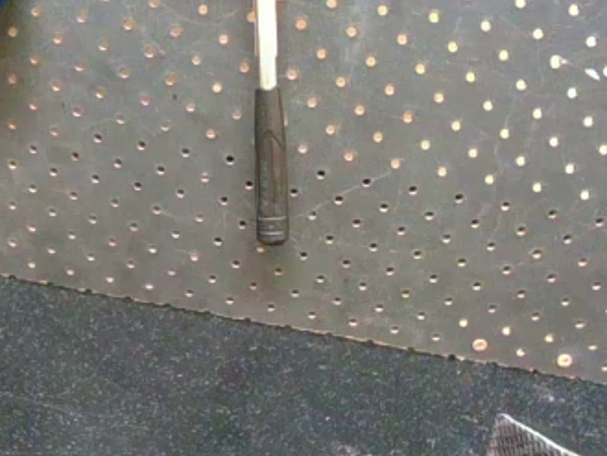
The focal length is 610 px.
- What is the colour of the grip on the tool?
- The grip on the tool is black.
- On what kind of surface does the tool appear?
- A grey perforated sheet
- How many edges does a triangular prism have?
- A triangular prism has nine edges.
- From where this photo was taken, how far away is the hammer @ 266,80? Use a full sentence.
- The picture puts the hammer @ 266,80 at a depth of 0.303 meters.
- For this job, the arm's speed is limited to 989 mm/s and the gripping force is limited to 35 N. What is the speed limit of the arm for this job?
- The speed limit of the arm is 989 mm/s.
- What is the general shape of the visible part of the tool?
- The visible part of the tool is long, narrow and straight.
